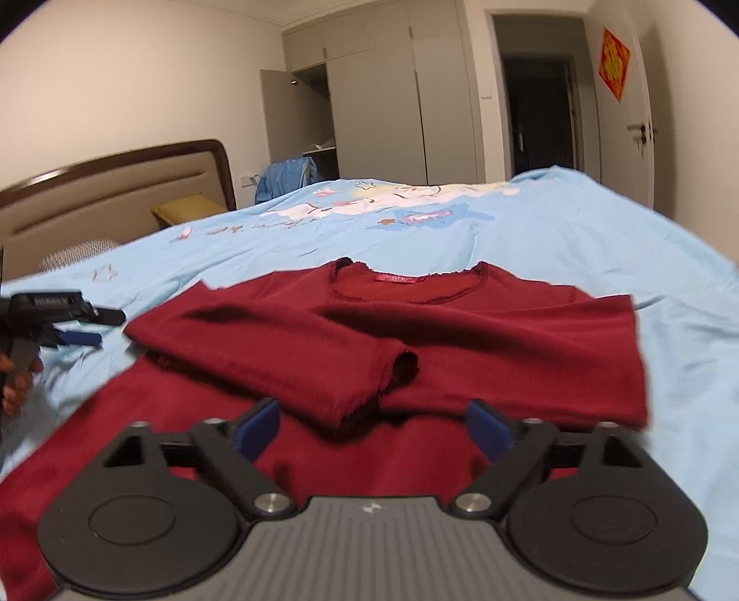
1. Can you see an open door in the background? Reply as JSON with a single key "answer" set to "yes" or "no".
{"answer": "yes"}
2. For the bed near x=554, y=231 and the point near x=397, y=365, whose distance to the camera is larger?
The bed
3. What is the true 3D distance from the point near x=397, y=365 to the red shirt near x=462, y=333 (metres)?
0.05 m
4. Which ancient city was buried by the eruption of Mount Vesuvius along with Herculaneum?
Pompeii
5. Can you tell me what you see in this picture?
A dark red garment lies partly folded on a bed with a light blue cover, with gripper parts in the foreground and a wardrobe and an open door behind.
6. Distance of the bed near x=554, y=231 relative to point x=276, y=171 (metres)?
2.69 m
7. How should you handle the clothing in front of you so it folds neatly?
Grip the edges gently and smooth out wrinkles.
